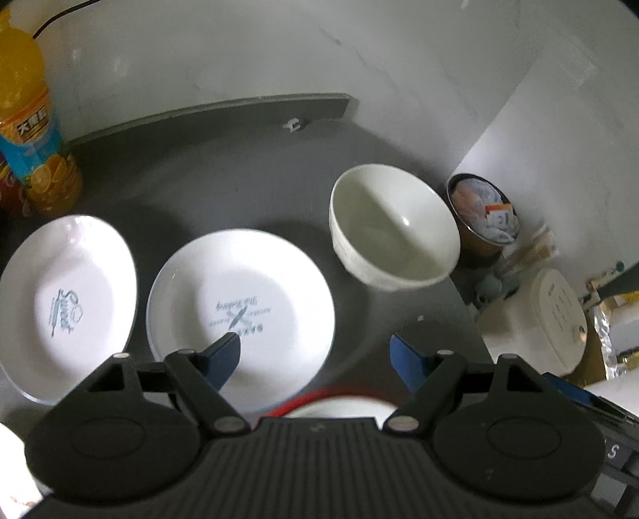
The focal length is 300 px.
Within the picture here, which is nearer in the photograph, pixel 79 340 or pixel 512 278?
pixel 79 340

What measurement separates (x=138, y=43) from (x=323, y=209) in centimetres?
31.5

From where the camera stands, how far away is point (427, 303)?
1.103 ft

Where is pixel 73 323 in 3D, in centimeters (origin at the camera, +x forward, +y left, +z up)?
(22.2, 24.8, -6.0)

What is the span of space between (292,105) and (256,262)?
0.868 ft

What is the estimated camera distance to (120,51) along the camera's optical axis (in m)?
0.21

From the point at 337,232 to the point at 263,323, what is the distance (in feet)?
0.36

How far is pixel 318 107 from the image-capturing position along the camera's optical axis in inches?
16.91

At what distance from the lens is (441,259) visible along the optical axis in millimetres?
299

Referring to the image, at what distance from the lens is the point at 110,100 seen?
0.26m

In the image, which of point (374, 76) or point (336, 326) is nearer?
point (336, 326)

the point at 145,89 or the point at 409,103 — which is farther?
the point at 409,103

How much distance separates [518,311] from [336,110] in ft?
1.56

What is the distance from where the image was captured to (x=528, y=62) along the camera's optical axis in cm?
48.5

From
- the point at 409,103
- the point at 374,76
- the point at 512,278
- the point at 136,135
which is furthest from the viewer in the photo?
the point at 512,278

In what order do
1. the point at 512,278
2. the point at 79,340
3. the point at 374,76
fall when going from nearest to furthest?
1. the point at 79,340
2. the point at 374,76
3. the point at 512,278

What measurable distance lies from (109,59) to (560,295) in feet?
2.63

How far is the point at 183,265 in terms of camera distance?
0.26 m

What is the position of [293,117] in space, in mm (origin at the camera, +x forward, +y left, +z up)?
(427, 38, 232)

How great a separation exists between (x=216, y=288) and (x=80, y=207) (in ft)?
0.74

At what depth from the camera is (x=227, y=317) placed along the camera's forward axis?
26.9cm

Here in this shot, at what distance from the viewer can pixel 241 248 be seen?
28.8 centimetres

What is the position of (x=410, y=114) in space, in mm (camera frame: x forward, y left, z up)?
(556, -199, 322)
